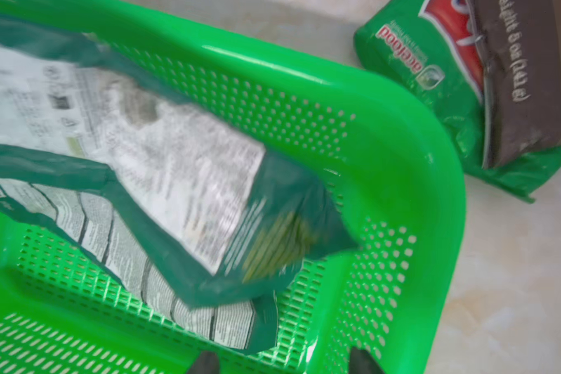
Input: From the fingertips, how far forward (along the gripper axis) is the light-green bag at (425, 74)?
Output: It's 0.164 m.
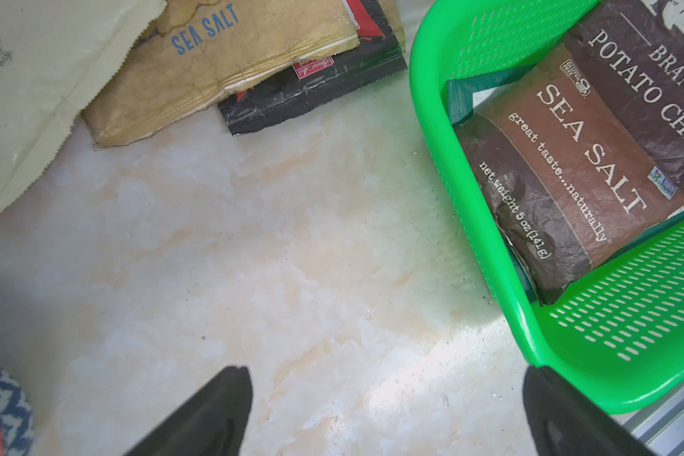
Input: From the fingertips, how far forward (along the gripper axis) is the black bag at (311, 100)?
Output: It's 0.188 m.
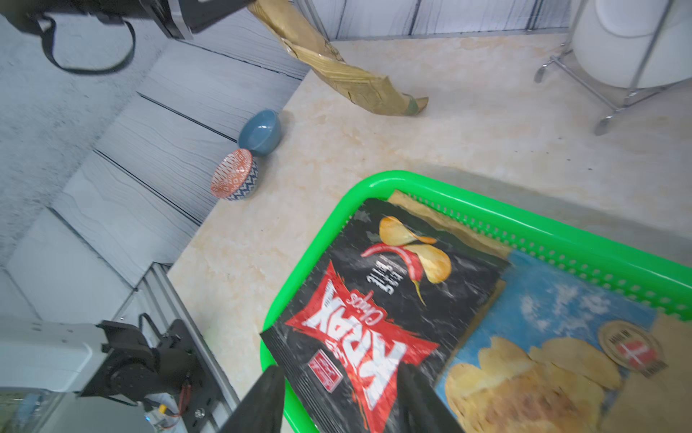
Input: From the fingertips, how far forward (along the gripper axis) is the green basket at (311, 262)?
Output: It's 0.180 m.
